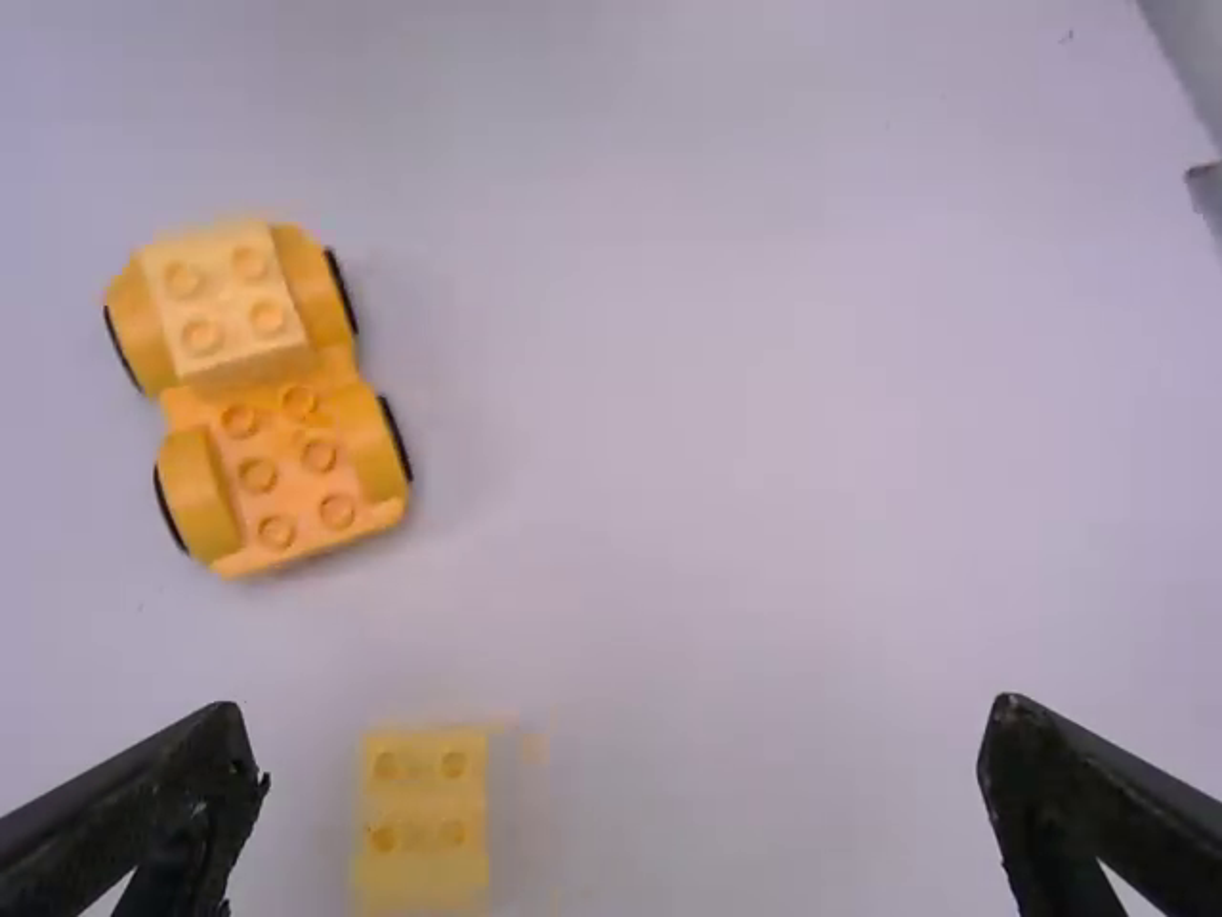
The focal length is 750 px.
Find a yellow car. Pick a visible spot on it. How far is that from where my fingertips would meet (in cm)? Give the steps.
Where the fingertips would meet: pixel (618, 742), depth ≈ 9.5 cm
Yellow car: pixel (281, 459), depth ≈ 19.6 cm
Forward = object depth - fingertip depth = 19.6 - 9.5 = 10.1 cm
Right of the fingertips ≈ -8.8 cm
Down from the fingertips ≈ -3.7 cm
Straight-line distance = √(forward² + right² + down²) = √(10.1² + (-8.8)² + (-3.7)²) = 13.9 cm
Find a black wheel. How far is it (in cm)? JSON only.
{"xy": [384, 402], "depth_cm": 21.1}
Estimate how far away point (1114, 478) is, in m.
0.28
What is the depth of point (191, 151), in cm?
23.6
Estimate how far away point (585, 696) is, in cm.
21.8
